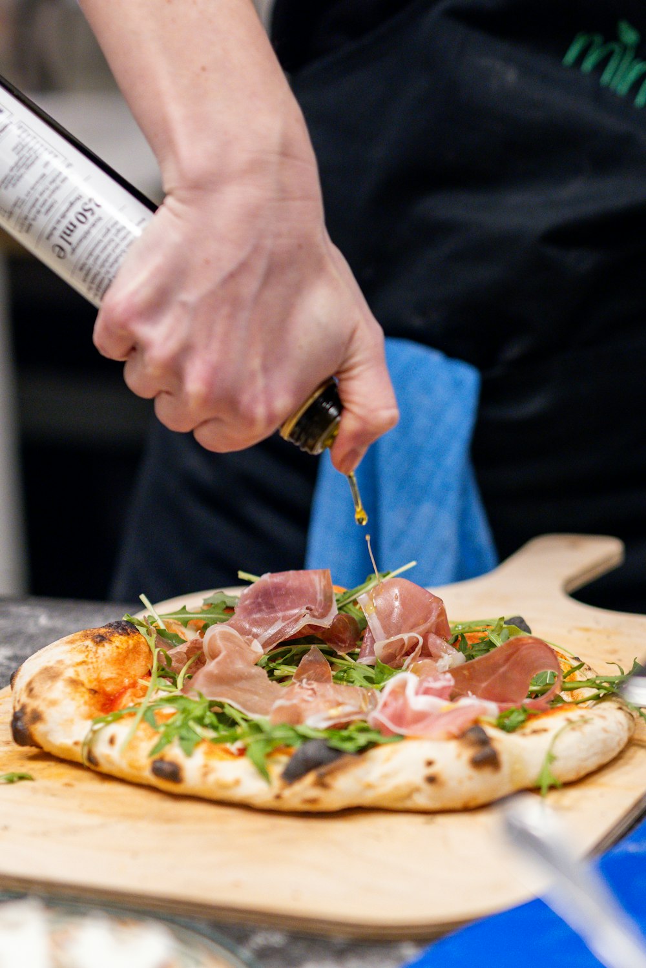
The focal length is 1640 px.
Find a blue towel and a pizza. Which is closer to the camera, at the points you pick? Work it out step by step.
Blue towel: pixel (411, 482), depth ≈ 112.1 cm
Pizza: pixel (322, 700), depth ≈ 76.7 cm
Comparison: 76.7 < 112.1
Answer: pizza
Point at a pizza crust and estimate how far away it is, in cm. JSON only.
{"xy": [331, 786], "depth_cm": 71.7}
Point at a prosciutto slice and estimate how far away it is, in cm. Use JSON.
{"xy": [425, 708], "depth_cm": 75.6}
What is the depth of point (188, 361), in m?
0.81
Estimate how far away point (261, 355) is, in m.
0.82
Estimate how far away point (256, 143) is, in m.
0.81
